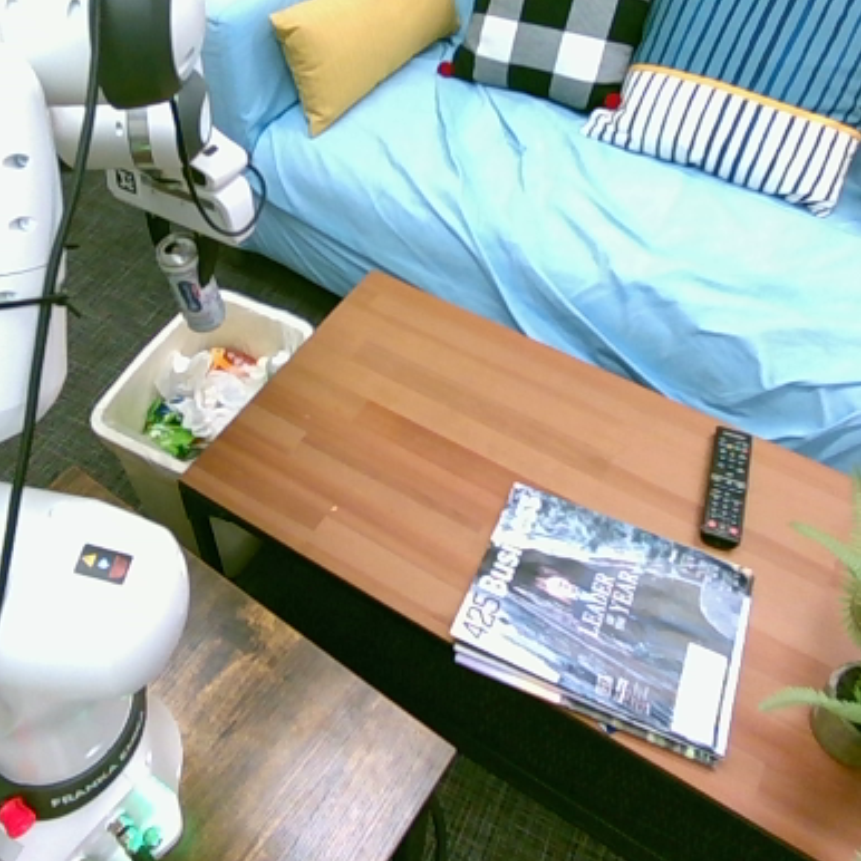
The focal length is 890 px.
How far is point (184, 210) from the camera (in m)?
1.025
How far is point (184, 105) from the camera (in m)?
0.837
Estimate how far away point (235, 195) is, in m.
0.982
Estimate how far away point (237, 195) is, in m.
0.984
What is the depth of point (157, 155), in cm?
85.6
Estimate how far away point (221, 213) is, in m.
0.986
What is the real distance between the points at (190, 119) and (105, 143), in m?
0.083
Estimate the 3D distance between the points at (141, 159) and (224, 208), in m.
0.137
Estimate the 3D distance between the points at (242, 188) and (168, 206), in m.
0.103
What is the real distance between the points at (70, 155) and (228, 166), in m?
0.179
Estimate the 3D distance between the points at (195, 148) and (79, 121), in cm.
11.1
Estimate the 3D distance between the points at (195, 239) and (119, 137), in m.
0.236
